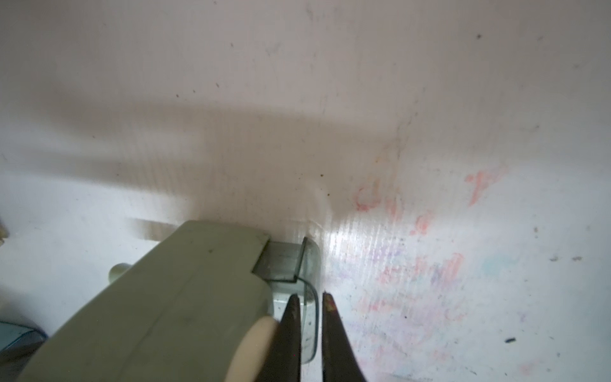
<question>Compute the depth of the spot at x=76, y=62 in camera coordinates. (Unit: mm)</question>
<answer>101 mm.</answer>
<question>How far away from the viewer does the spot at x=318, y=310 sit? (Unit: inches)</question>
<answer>4.6 in.</answer>
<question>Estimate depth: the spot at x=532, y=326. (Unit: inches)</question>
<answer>5.2 in.</answer>
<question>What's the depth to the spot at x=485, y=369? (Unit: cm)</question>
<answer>15.0 cm.</answer>
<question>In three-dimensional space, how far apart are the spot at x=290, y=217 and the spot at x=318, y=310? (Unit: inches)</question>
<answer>1.9 in.</answer>
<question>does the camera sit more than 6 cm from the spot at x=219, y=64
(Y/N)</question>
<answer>Y.</answer>
